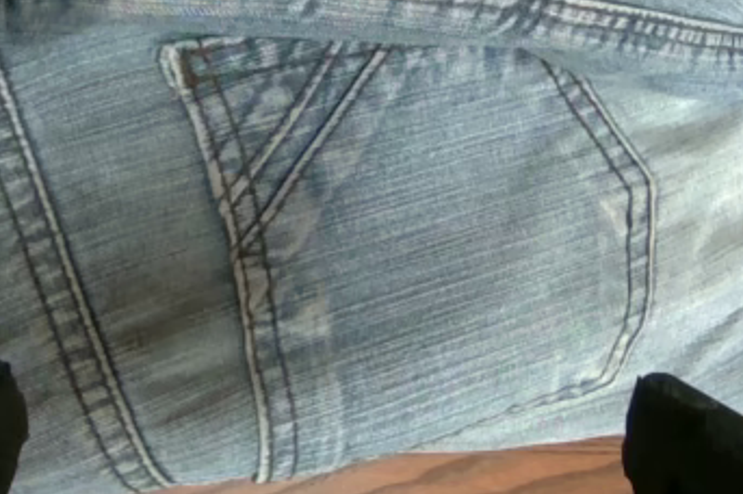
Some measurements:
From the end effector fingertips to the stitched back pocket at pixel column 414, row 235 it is 94mm.
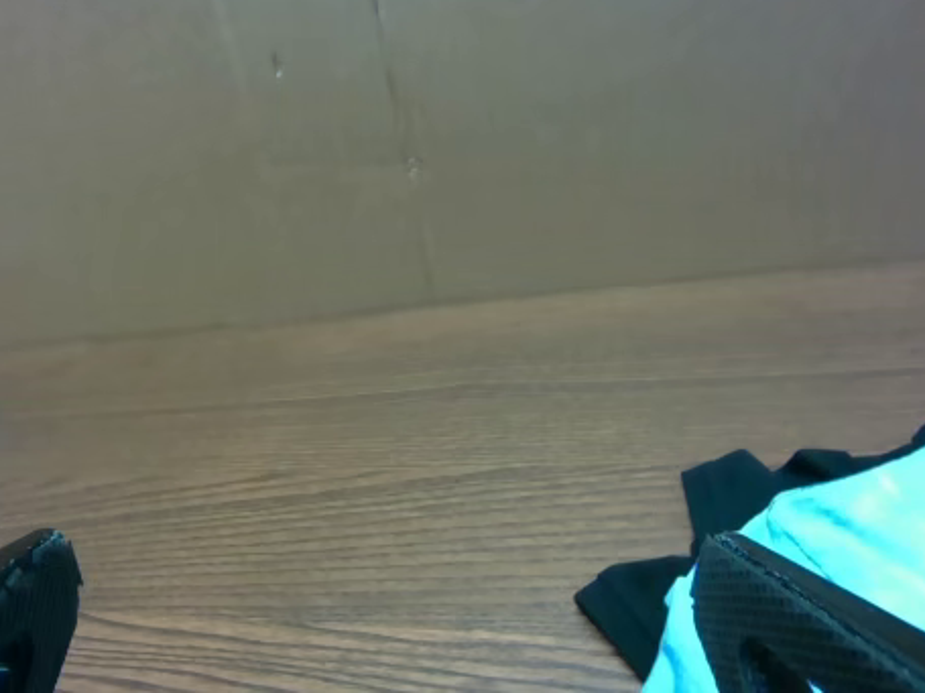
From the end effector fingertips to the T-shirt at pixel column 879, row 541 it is 282mm.
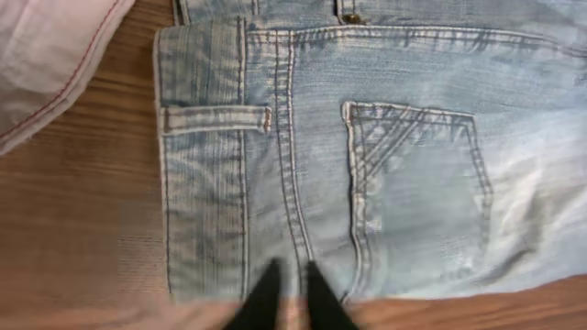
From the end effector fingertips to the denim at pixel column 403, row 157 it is 156mm.
